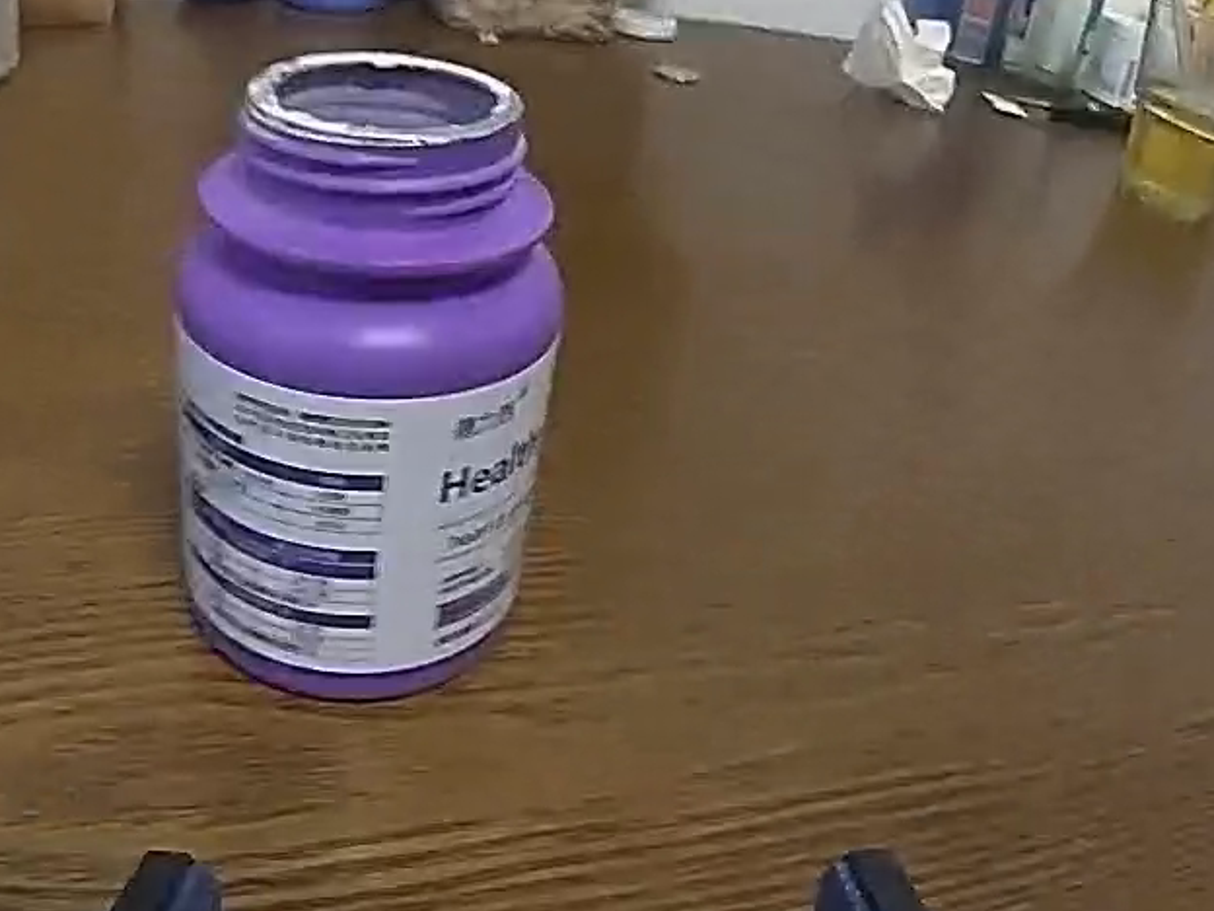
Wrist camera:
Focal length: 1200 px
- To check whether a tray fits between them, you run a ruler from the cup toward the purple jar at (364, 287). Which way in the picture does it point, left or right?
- Left.
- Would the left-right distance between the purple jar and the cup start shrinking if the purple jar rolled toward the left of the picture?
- No.
